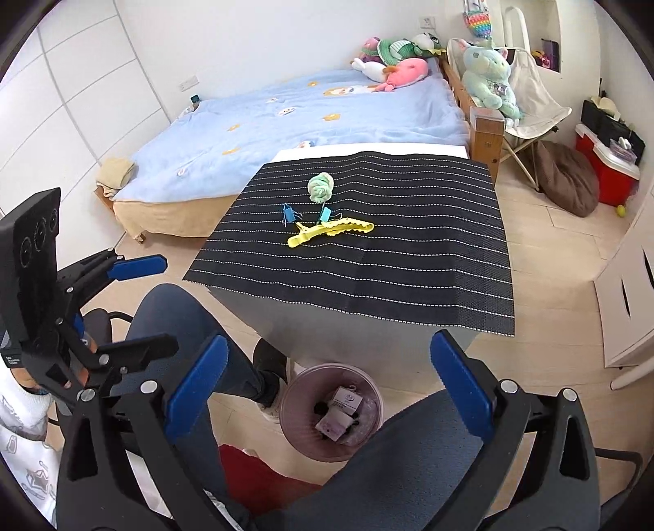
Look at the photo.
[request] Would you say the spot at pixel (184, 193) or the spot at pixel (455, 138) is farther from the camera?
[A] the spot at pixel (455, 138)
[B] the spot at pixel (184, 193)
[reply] B
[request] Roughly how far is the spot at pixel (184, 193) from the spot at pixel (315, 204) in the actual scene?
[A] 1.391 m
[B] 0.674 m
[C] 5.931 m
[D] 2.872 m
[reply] B
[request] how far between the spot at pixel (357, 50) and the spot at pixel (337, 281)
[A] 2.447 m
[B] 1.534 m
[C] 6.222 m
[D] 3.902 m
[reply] B
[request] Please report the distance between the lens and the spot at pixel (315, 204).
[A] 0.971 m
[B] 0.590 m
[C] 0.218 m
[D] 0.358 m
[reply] D
